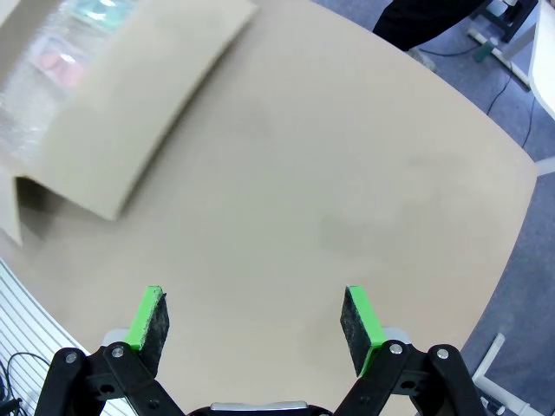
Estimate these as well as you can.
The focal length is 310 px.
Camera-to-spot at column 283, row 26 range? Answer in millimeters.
389 mm

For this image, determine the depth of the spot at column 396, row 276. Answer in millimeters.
362 mm

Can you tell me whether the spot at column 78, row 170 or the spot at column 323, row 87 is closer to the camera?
The spot at column 78, row 170

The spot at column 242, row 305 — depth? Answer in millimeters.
359 mm

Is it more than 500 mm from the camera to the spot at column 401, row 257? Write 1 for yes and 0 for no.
0

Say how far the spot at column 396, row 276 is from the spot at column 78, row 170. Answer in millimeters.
411 mm

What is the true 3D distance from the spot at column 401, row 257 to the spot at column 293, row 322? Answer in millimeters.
154 mm

